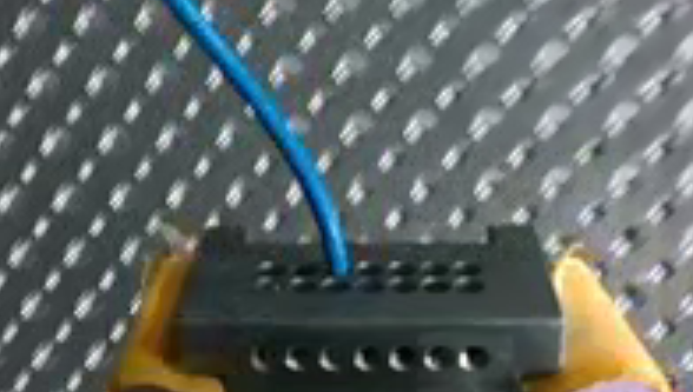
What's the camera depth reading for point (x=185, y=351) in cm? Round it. 11 centimeters
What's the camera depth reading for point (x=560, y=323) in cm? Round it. 11 centimeters
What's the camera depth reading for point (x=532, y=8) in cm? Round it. 30 centimeters
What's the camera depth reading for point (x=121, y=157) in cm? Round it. 34 centimeters
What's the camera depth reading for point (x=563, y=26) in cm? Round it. 31 centimeters
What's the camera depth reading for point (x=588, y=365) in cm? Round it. 11 centimeters
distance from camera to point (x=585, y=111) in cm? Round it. 31 centimeters
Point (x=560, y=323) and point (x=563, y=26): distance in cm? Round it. 21 centimeters
